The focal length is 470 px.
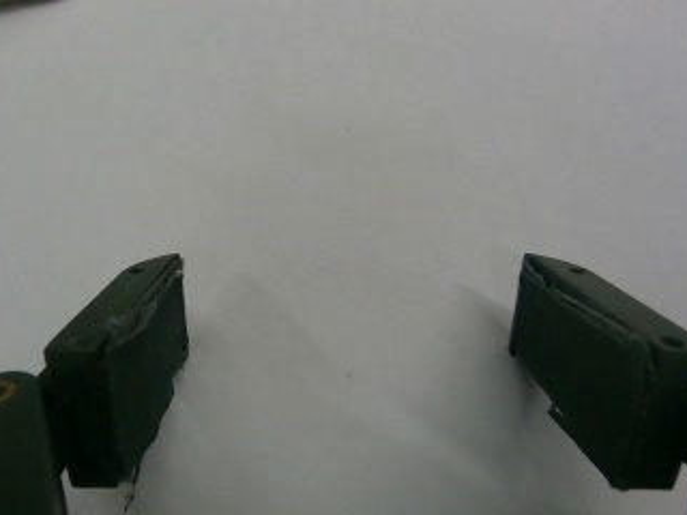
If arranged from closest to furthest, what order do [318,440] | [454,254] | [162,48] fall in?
[318,440] → [454,254] → [162,48]

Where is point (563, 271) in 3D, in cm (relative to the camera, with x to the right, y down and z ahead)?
(3.8, 0.2, 8.5)

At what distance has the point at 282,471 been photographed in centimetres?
9.1

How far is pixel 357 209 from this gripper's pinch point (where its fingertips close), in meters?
0.022

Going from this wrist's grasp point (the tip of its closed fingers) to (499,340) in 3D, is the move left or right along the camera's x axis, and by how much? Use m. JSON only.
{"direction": "right", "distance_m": 0.034}

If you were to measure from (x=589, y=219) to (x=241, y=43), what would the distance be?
0.118m

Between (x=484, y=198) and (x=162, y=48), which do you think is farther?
(x=162, y=48)

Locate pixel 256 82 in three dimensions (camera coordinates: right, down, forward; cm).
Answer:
(-2.7, -5.5, 14.4)

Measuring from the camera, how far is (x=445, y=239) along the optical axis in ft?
0.394

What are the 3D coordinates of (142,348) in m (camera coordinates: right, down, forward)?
(-0.030, 0.014, 0.067)

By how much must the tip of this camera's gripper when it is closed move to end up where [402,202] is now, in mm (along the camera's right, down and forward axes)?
(15, -21, 12)

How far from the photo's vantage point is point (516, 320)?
0.092 metres

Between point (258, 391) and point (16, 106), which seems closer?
point (258, 391)

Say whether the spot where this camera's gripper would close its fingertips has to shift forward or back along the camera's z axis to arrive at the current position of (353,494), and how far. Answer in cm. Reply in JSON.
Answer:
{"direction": "back", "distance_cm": 2.2}

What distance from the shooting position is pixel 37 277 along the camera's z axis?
10.8 cm

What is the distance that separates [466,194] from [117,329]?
9.6cm

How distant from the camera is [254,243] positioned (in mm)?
116

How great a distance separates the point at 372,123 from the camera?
138 millimetres

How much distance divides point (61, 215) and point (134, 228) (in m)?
0.020

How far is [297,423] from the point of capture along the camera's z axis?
9.6 centimetres

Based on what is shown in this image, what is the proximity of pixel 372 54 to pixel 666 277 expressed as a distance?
105 mm

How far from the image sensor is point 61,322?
0.336 feet

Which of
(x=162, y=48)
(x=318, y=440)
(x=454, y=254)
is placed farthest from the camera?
(x=162, y=48)

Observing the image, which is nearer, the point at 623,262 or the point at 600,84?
the point at 623,262

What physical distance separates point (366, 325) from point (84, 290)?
0.220 feet

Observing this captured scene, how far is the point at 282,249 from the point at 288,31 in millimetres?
85

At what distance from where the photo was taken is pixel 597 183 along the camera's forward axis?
0.132m
